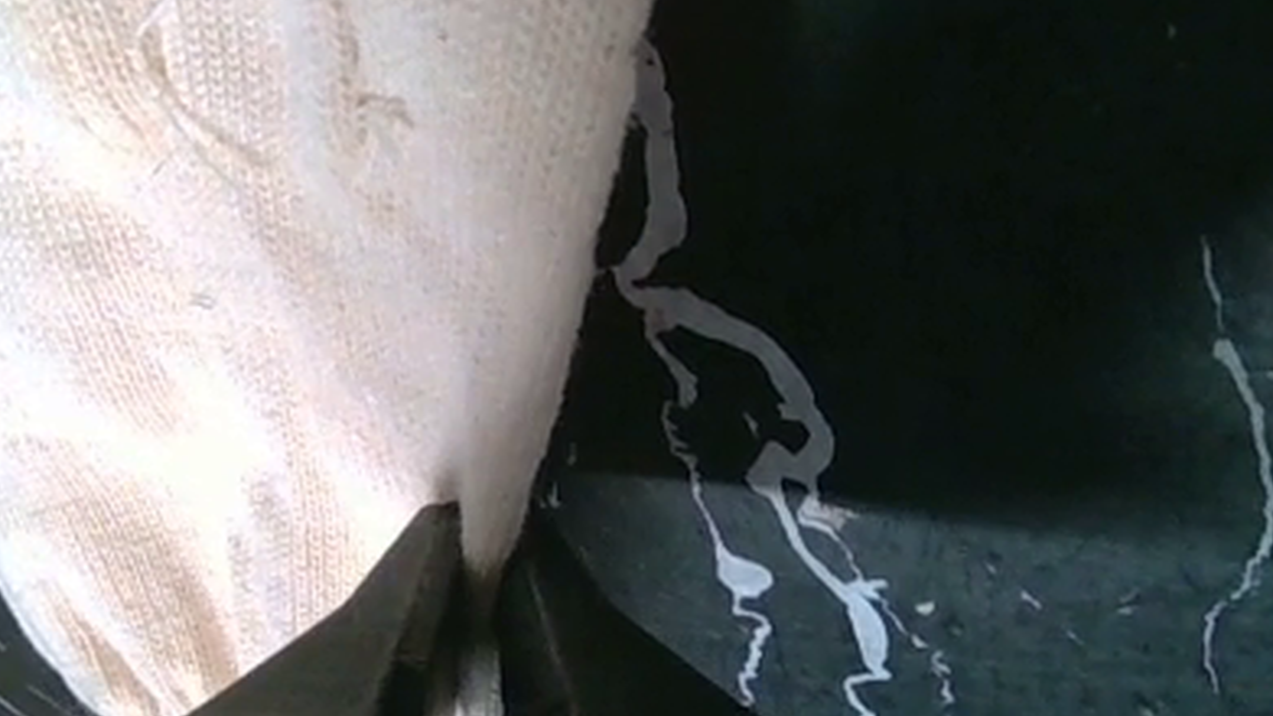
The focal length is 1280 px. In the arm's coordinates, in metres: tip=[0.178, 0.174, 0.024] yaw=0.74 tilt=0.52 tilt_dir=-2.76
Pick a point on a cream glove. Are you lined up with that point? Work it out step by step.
Cream glove: pixel (164, 131)
Going straight down, the gripper lands at: (539, 458)
Gap right in the image: about -0.036 m
Gap up in the image: about 0.044 m
Image right, in the arm's axes = (cos(yaw), sin(yaw)) = (cos(0.74), sin(0.74)) = (0.738, 0.674)
Image up, in the arm's axes = (-sin(yaw), cos(yaw)) = (-0.674, 0.738)
Move = gap right * image right + gap up * image up = -0.036 * (0.738, 0.674) + 0.044 * (-0.674, 0.738) = (-0.056, 0.008) m
Goal = tip + move = (0.178, 0.174) + (-0.056, 0.008) = (0.122, 0.182) m
Distance to move = sqrt((-0.056)^2 + 0.008^2) = 0.057 m
Lined up (within 0.02 m)? 0.057 >= 0.02, so no
